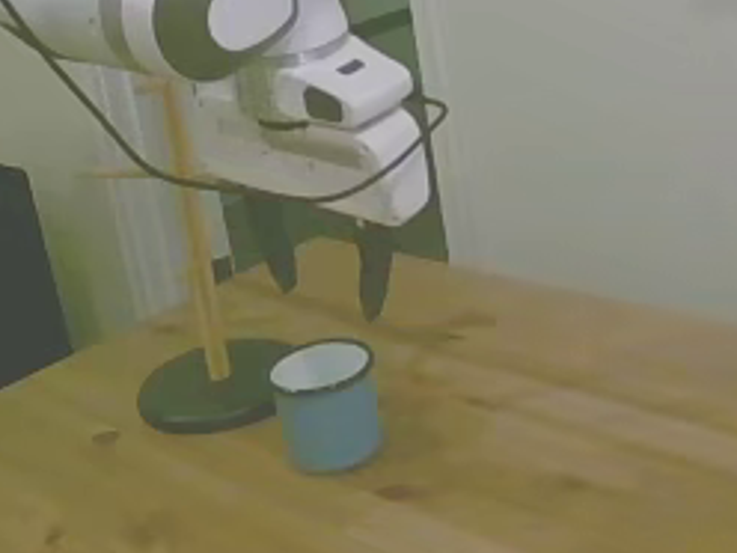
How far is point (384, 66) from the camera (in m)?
0.807
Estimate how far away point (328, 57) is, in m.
0.796
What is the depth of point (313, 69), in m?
0.790
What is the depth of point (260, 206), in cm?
90.3
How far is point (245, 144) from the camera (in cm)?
87.2
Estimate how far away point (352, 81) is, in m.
0.785
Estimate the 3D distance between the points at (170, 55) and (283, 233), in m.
0.255
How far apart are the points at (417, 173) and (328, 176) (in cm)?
6.9
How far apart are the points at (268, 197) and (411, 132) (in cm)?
15.5
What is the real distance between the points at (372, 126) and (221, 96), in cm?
14.7
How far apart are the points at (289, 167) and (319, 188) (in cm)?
2.9
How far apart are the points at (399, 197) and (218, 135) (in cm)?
17.6
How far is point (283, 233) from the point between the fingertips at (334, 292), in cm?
6.1
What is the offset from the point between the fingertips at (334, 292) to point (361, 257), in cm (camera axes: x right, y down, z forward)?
2.7, -3.5, -5.4
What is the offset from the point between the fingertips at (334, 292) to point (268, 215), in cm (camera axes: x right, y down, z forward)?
-4.9, -6.1, -0.9
